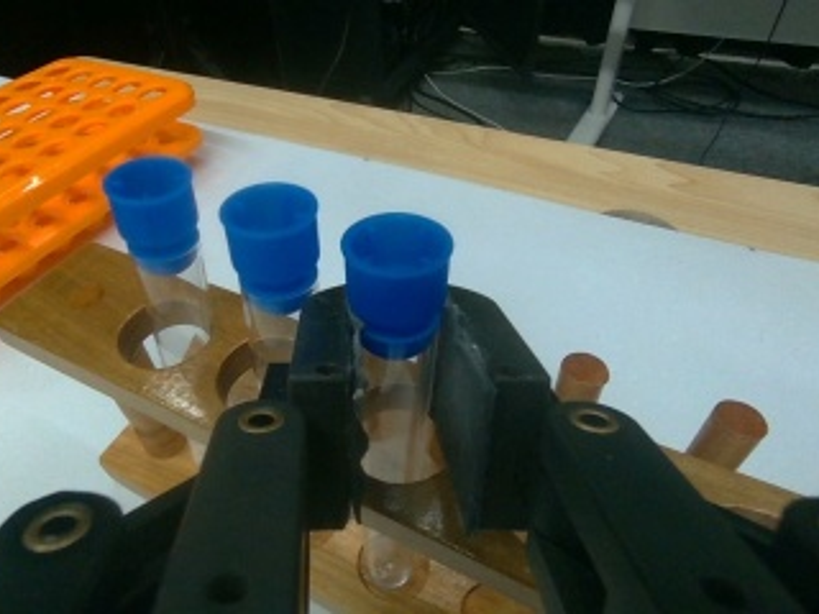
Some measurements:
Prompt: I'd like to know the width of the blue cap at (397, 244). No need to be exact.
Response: approx. 13mm

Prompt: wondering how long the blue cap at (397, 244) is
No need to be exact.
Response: approx. 20mm

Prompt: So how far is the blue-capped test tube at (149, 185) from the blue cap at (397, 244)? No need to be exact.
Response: approx. 53mm

